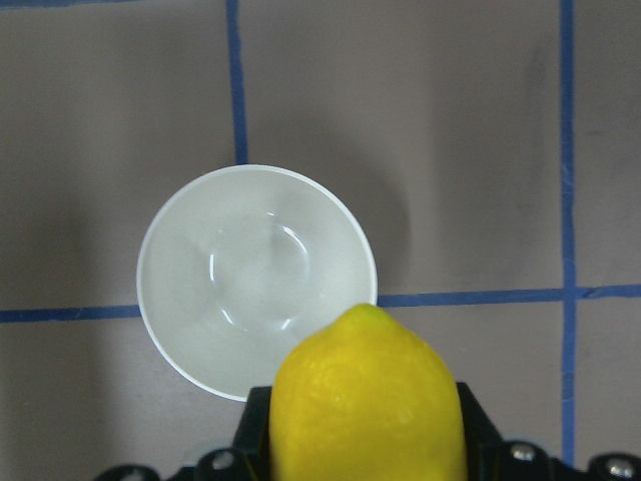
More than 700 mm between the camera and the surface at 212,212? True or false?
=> false
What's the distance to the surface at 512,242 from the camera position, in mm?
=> 354 mm
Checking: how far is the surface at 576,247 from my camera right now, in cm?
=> 35.3 cm
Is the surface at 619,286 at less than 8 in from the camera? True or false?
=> false
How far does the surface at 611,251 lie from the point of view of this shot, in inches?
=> 13.9 in
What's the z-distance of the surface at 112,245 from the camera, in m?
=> 0.363 m
